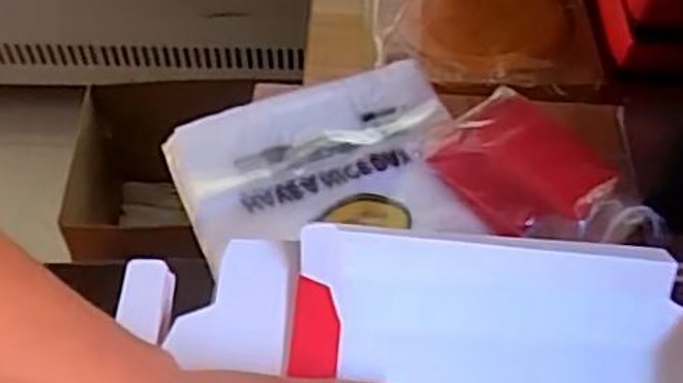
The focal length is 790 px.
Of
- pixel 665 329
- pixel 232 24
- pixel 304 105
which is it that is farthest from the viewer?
pixel 232 24

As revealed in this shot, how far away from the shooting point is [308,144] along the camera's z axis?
22.75 inches

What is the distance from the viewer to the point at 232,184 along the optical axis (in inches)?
21.65

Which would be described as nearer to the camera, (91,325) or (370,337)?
(91,325)

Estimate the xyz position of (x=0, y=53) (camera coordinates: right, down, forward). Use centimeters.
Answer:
(-65.4, -26.6, 153.9)

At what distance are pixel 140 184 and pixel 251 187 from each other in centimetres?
90.8

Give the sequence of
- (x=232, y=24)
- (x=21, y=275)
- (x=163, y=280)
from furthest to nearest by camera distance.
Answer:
(x=232, y=24), (x=163, y=280), (x=21, y=275)

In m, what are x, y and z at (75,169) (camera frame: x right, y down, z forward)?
(-0.421, -0.036, 1.274)

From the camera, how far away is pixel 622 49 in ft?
2.04

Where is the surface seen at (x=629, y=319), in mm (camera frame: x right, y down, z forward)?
(165, 73, 451)

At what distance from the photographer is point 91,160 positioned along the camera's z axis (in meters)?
1.29

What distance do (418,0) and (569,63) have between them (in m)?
0.14

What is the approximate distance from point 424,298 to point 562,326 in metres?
0.08

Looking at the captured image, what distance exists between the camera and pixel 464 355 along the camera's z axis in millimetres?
472

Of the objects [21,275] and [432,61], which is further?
[432,61]

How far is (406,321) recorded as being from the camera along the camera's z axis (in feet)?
1.56

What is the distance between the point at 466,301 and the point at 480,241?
0.04 meters

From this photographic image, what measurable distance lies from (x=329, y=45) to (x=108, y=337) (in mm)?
461

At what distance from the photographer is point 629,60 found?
2.034ft

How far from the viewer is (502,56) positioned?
25.48 inches

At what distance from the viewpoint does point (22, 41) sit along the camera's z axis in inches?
59.37

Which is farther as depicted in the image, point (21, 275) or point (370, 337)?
point (370, 337)

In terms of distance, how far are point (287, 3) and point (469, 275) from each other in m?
1.03
